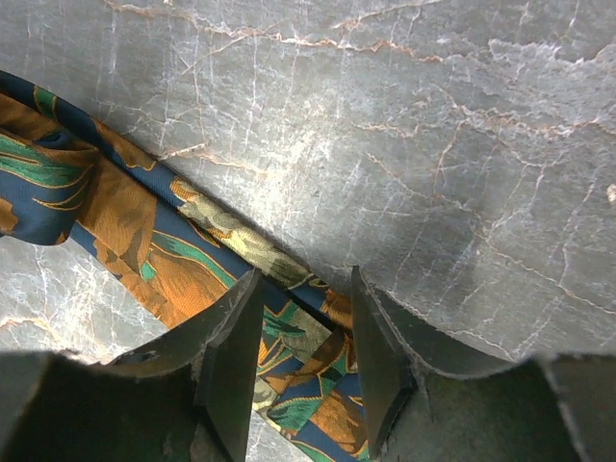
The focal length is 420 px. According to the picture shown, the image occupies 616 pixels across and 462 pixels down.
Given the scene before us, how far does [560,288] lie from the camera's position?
0.135 metres

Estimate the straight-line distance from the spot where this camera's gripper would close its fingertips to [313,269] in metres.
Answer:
0.010

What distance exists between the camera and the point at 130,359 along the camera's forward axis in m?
0.072

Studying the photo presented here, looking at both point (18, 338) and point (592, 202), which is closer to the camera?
point (592, 202)

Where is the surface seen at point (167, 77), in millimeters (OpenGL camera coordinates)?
(-55, 60, -163)

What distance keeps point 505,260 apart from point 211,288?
0.351ft

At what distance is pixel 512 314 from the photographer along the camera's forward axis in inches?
5.55

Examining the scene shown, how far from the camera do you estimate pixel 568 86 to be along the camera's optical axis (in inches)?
4.93

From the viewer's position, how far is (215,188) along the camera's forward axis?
16.5 centimetres

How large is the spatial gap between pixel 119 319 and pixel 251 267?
77 mm

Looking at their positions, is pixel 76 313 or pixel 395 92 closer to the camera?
pixel 395 92

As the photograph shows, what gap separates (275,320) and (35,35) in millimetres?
159

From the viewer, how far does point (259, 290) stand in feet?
0.433

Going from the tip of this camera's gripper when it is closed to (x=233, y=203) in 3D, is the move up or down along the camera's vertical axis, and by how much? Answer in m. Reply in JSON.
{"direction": "up", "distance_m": 0.028}

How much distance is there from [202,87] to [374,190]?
77 millimetres

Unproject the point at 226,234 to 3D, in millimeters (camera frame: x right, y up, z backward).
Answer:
(-31, -1, -162)

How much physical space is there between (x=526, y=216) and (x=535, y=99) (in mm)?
37

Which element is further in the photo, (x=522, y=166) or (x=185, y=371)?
(x=522, y=166)

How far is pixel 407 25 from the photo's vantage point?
0.135 meters

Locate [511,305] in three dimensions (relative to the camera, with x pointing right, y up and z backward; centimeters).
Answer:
(6.9, -2.5, -14.1)

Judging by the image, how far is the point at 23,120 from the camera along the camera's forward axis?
0.494 ft

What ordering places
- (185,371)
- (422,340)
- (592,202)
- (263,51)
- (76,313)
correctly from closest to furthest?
1. (185,371)
2. (422,340)
3. (592,202)
4. (263,51)
5. (76,313)

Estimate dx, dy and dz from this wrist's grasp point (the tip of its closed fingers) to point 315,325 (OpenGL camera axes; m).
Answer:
(0.003, -0.018, -0.006)

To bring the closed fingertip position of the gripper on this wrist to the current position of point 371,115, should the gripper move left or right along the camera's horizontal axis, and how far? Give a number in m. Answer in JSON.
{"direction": "right", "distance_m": 0.022}

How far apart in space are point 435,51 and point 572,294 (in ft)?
0.298

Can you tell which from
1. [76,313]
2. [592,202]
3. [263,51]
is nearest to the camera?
[592,202]

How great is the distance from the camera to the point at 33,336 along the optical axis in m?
0.209
